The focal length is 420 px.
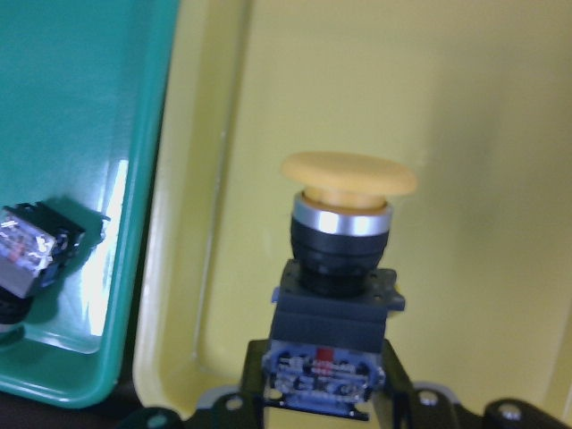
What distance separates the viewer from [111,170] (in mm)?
232

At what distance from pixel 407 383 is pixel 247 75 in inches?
6.62

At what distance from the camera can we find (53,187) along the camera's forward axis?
23.6cm

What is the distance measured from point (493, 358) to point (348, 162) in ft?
0.557

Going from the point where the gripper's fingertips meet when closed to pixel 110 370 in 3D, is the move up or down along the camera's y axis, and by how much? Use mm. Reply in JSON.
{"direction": "down", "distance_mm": 27}

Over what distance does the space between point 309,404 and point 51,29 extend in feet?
0.755

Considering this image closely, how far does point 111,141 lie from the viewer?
230 millimetres

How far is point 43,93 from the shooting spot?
22.9cm

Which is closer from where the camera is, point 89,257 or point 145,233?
point 145,233

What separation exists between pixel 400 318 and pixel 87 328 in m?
0.183

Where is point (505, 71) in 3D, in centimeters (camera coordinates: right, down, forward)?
(11.0, -7.2, 21.0)

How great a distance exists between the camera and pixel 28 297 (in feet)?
0.744

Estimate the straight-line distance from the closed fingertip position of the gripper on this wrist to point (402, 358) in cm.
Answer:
9.5

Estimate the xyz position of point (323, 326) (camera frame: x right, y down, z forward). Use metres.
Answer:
(0.010, 0.033, 0.123)

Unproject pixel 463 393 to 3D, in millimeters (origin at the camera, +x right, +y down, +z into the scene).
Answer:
(100, 102, 236)

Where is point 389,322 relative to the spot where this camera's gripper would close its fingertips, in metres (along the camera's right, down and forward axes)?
(0.045, 0.003, 0.072)

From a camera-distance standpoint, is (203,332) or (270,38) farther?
(203,332)

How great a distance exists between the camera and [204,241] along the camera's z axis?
8.98 inches

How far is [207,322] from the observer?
0.790ft

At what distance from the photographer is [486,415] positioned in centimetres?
10.2

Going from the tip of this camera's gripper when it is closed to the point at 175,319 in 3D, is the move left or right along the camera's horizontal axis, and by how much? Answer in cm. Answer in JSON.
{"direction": "left", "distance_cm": 7.1}

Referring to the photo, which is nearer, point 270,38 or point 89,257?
point 270,38

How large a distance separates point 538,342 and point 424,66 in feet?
0.532

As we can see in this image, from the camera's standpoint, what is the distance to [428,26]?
0.210m

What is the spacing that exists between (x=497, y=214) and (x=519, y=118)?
1.99 inches
